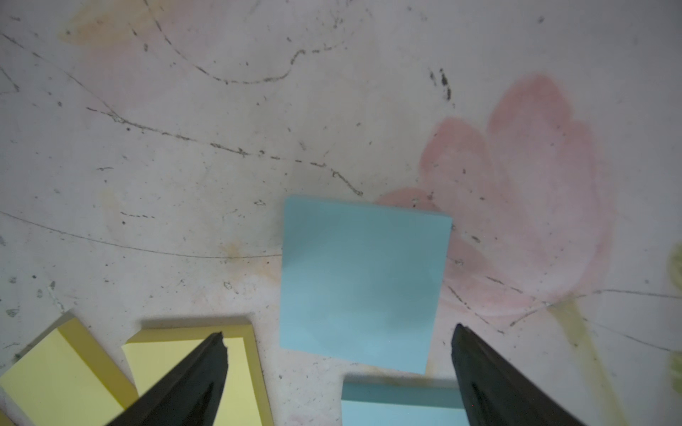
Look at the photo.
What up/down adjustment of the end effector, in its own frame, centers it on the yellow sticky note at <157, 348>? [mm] 43 millimeters down
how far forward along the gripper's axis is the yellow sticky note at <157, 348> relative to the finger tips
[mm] approximately 28 millimeters
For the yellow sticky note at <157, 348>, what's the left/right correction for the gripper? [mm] 106 millimeters to the left
